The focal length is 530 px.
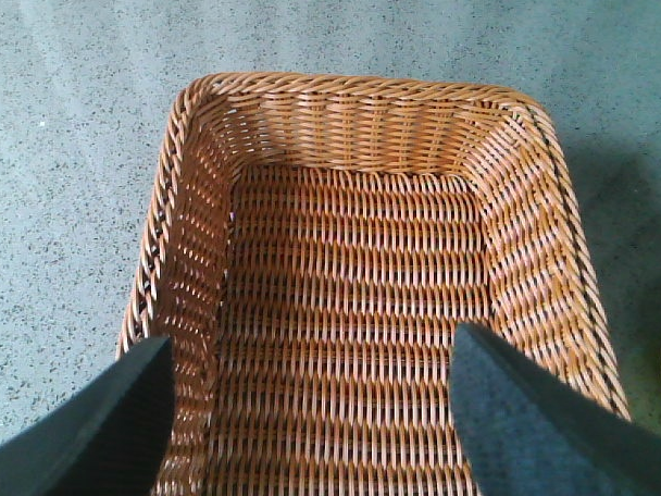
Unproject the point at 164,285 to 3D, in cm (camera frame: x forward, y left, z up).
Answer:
(28.1, 8.7, -2.0)

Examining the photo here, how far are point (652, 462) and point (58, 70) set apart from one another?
1.546 feet

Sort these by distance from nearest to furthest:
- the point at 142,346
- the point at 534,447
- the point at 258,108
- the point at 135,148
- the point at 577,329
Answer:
the point at 534,447, the point at 142,346, the point at 577,329, the point at 258,108, the point at 135,148

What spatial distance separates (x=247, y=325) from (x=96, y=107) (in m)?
0.219

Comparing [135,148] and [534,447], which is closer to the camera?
[534,447]

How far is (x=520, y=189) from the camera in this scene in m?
0.346

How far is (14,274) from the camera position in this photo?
34.1 centimetres

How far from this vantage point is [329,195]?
0.373 meters

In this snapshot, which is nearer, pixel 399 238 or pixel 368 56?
pixel 399 238

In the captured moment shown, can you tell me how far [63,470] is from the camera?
6.9cm

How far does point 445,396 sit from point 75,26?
1.364 ft

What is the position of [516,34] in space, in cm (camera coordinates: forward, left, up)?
(48.9, -17.2, 19.7)

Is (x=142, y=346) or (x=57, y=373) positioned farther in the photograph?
(x=57, y=373)

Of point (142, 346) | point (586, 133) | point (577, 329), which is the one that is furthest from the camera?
point (586, 133)

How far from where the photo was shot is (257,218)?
1.187ft

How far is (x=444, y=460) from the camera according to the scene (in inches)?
11.78

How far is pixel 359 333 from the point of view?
0.328 meters

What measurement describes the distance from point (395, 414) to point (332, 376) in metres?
0.041

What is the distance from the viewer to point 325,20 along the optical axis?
0.475 m

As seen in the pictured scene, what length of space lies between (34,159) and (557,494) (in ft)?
1.325

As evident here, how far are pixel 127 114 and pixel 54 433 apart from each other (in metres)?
0.374

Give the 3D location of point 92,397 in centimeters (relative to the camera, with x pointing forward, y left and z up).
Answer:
(8.5, 3.7, -2.4)

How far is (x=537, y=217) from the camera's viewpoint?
0.329m
